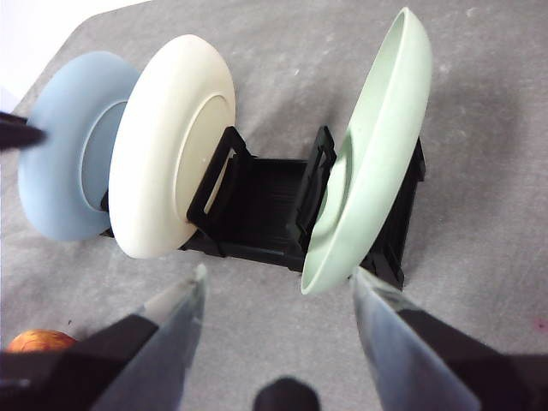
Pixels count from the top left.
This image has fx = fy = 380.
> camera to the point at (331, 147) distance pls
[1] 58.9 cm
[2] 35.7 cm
2
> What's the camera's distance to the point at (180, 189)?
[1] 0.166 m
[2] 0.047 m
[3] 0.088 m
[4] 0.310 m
4
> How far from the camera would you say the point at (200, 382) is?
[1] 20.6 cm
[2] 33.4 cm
2
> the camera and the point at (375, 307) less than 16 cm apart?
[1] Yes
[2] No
1
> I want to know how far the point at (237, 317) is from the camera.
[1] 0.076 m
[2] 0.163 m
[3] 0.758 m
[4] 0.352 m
4
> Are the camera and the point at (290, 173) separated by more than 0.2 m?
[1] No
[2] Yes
2
